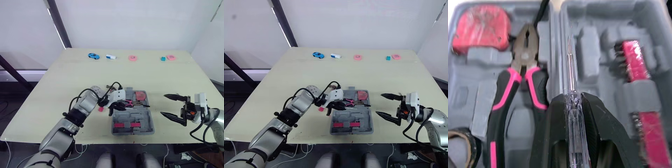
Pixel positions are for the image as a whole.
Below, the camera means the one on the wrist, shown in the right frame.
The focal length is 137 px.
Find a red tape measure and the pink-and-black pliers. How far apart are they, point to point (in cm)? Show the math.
Red tape measure: at (480, 24), depth ≈ 15.3 cm
Pink-and-black pliers: at (512, 79), depth ≈ 12.8 cm
Offset in the image plane ≈ 7.9 cm
Depth offset = 15.3 - 12.8 = 2.5 cm
Total distance = √(offset in the image plane² + depth offset²) = √(7.9² + 2.5²) = 8.3 cm
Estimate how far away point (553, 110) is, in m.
0.07
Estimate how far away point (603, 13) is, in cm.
16.8
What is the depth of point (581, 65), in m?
0.14
